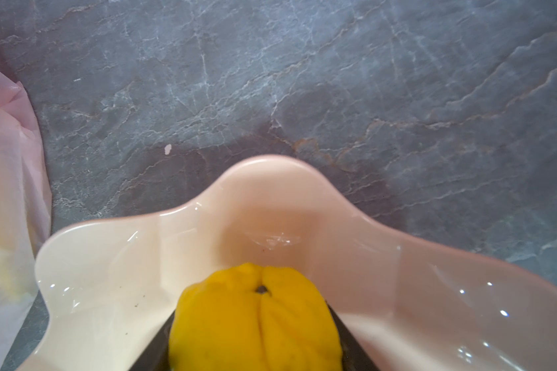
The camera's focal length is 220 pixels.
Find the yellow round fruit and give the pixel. (258,343)
